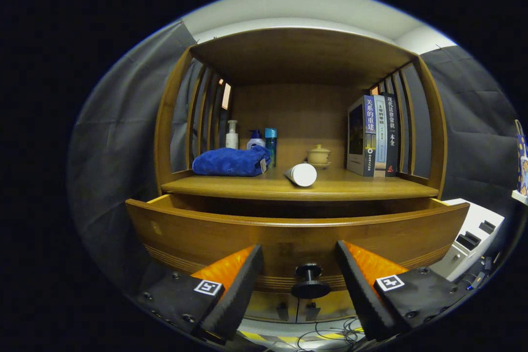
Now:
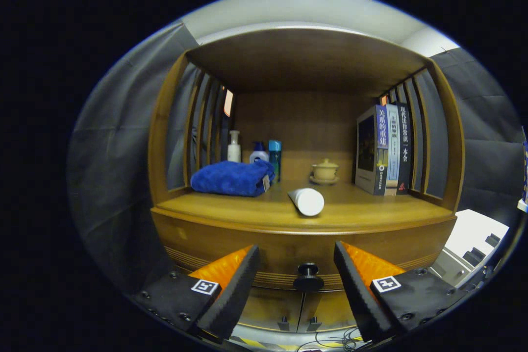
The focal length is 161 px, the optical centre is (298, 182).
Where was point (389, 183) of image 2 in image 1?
[377, 165]
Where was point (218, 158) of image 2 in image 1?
[217, 146]
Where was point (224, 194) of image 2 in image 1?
[224, 175]
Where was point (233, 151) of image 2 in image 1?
[231, 139]
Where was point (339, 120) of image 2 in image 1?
[330, 110]
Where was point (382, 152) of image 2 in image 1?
[370, 136]
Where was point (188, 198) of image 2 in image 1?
[189, 179]
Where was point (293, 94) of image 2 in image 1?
[287, 87]
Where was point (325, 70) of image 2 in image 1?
[318, 64]
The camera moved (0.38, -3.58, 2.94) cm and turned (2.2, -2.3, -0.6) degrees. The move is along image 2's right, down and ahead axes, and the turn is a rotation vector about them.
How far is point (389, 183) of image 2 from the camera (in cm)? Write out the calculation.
Match in image 1: (377, 165)
Lens distortion: too large to triangulate
Depth ~ 33.8 cm
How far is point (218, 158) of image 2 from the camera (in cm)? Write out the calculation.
Match in image 1: (217, 146)
Lens distortion: too large to triangulate
Depth ~ 43.8 cm
